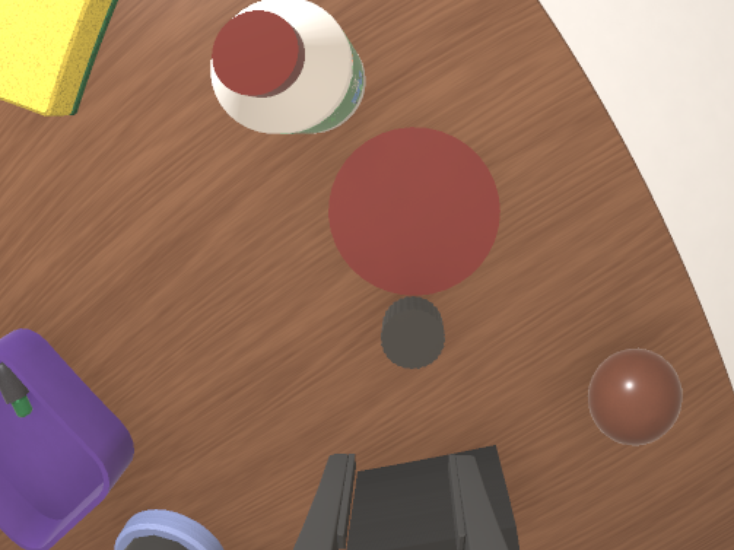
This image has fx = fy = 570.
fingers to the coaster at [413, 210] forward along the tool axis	6.2 inches
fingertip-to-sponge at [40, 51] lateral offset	left 7.8 inches
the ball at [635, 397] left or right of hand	right
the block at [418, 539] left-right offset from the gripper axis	right 0.3 inches
